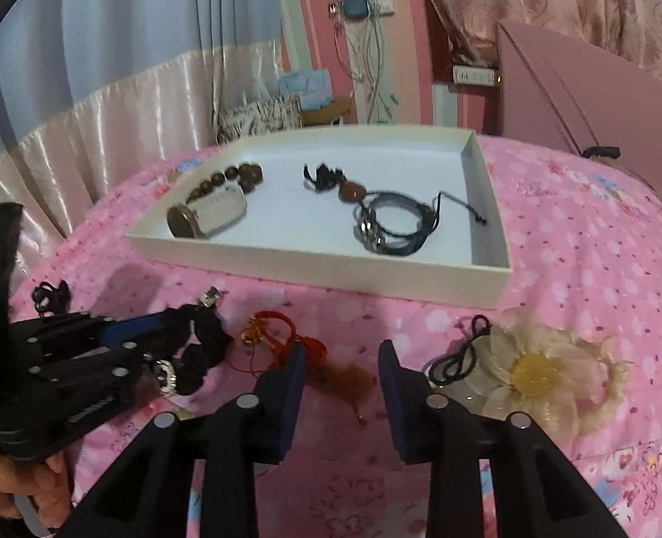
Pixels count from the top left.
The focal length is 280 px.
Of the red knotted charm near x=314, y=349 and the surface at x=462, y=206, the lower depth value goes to the red knotted charm near x=314, y=349.
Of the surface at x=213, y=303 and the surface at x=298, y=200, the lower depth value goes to the surface at x=213, y=303.
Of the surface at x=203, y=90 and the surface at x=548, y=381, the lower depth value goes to the surface at x=548, y=381.
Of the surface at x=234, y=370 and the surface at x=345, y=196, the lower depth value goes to the surface at x=234, y=370.
